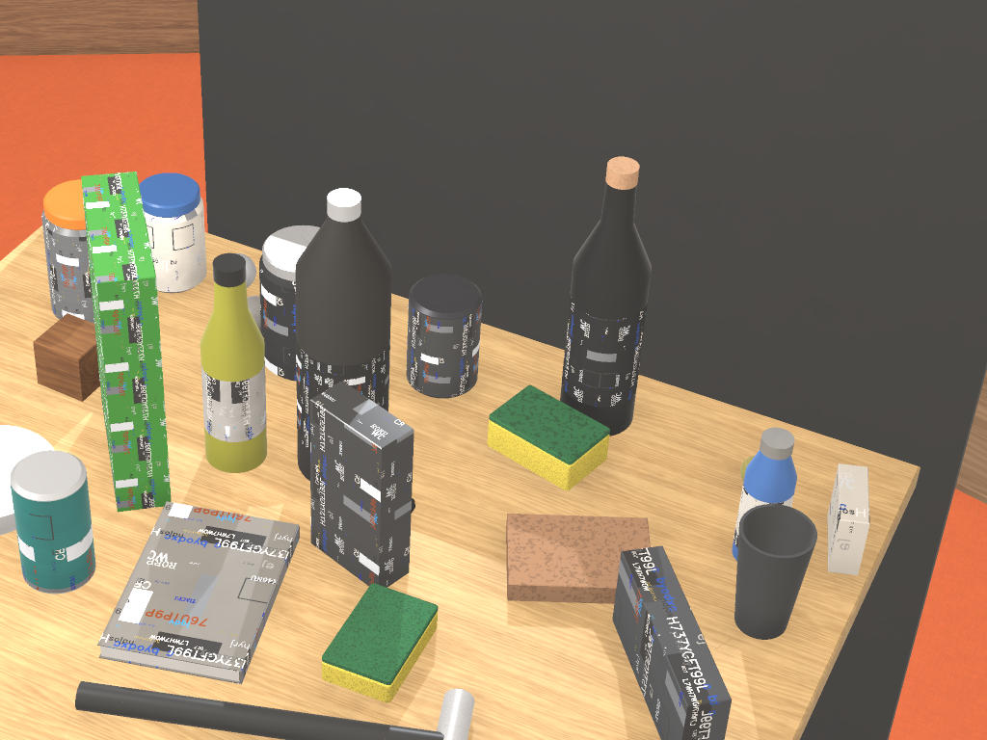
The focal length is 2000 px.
Which one is deeper in the image, the book seen at x=200, y=593 or pixel x=397, y=319?
1) pixel x=397, y=319 2) the book seen at x=200, y=593

1

What's the camera depth reading for the bottle seen at x=233, y=374?
1) 3.56 meters 2) 6.79 meters 3) 0.98 meters 4) 1.87 meters

4

If I drew a straight line from the sponge seen at x=548, y=437 to the bottle seen at x=233, y=374, how long would it be?
1) 0.31 meters 2) 0.17 meters

1

Tell me how far into the scene the sponge seen at x=548, y=437 sits, measured from the camera.
1) 0.91 meters 2) 1.95 meters 3) 0.42 meters

2

i need the depth for the box seen at x=127, y=339
1) 1.19 meters 2) 1.77 meters

2

